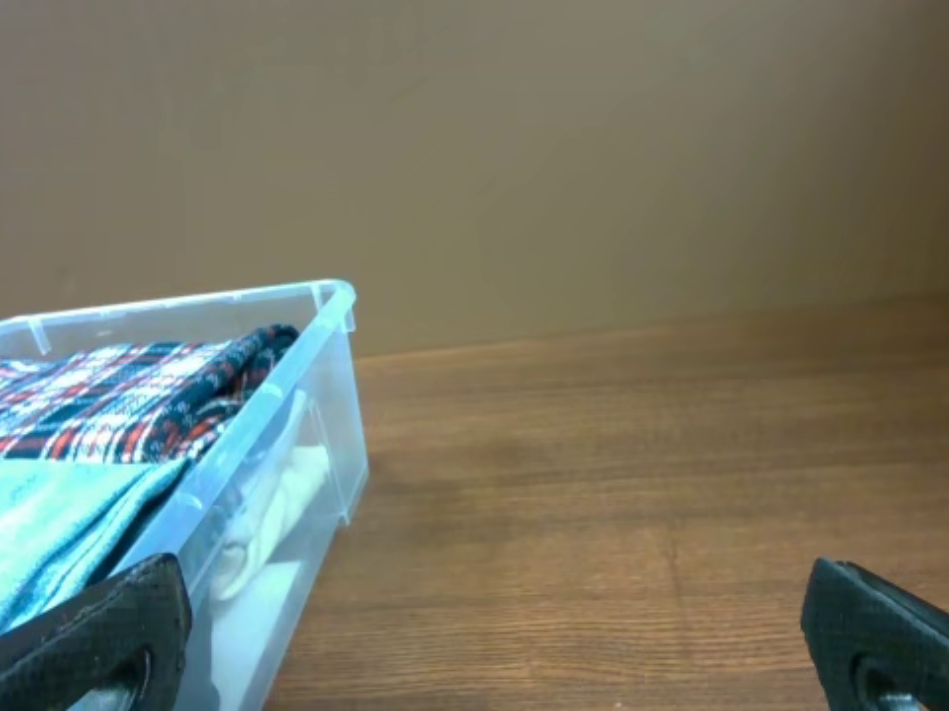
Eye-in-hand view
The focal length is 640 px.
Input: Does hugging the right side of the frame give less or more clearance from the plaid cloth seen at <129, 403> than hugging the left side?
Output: More
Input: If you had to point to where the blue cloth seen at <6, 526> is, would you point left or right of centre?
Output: Left
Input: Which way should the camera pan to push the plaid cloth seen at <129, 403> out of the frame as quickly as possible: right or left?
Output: Right
